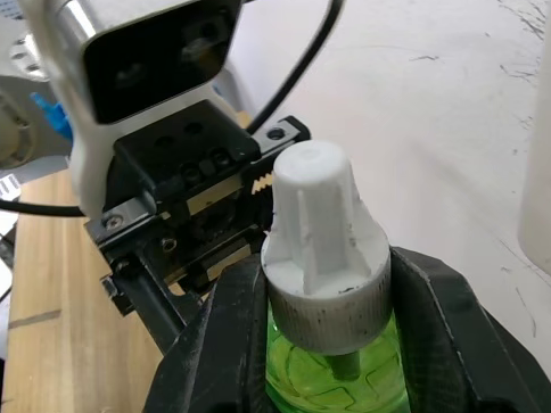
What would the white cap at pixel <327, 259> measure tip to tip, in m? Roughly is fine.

It's about 0.04 meters long.

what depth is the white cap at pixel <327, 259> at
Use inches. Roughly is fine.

Estimated at 3 inches.

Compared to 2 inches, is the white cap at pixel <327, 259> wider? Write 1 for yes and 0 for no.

0

